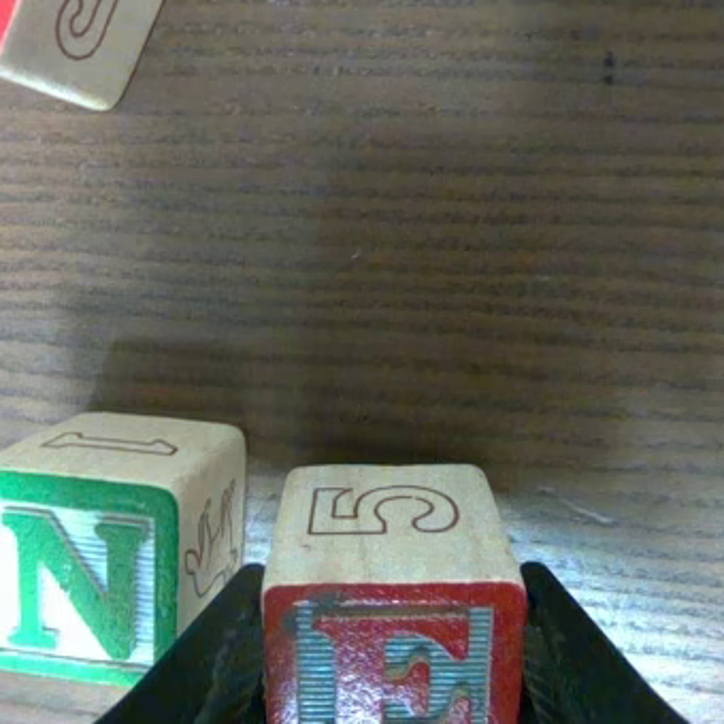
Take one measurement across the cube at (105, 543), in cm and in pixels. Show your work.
Real span ≈ 4.0 cm
Opposite edges: (105, 414), (105, 682)
Span in pixels = 682 − 414 = 268 px
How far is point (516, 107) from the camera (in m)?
0.103
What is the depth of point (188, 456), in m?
0.099
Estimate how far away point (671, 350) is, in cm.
10.7
